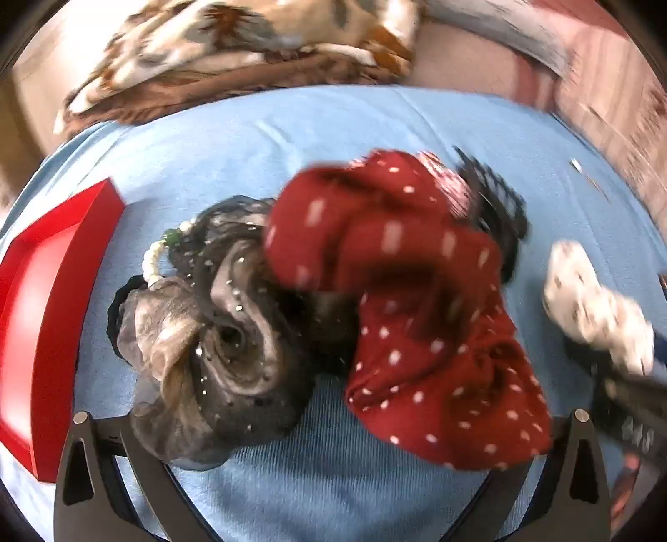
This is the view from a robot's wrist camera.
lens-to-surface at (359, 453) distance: 86 millimetres
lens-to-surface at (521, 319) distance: 114 millimetres
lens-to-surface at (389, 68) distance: 299 millimetres
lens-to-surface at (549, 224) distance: 155 millimetres
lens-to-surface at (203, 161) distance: 191 millimetres
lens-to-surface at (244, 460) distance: 82 millimetres
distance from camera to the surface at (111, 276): 129 millimetres
